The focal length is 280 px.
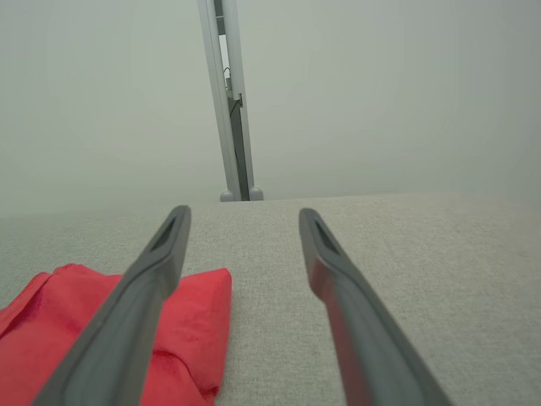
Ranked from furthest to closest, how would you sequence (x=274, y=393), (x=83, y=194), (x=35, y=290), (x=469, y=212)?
1. (x=83, y=194)
2. (x=469, y=212)
3. (x=35, y=290)
4. (x=274, y=393)

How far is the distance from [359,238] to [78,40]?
785mm

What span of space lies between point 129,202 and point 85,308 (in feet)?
2.197

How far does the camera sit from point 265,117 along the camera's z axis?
28.22 inches

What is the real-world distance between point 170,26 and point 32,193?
0.671 meters

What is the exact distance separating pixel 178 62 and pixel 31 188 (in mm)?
626

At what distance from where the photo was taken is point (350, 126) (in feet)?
2.354

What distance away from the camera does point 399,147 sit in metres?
0.735

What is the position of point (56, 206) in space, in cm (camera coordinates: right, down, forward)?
(-69.0, 0.8, 82.9)

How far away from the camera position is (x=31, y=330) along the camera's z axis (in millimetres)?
174

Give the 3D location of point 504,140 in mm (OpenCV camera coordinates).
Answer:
(580, -155, 718)

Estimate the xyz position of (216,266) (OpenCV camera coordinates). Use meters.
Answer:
(-0.057, 0.068, 0.286)

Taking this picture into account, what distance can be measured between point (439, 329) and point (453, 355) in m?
0.022

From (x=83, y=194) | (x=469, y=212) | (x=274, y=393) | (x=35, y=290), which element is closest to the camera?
(x=274, y=393)

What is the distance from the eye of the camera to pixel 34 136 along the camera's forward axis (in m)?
0.743

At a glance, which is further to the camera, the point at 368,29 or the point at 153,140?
the point at 153,140

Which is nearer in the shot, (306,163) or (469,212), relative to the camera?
(469,212)

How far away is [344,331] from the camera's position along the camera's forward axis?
0.225ft

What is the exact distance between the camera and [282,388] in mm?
172

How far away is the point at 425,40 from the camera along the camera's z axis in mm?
636

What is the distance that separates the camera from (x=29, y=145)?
2.475 feet

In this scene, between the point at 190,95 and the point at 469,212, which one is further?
the point at 190,95

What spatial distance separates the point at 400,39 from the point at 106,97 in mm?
714
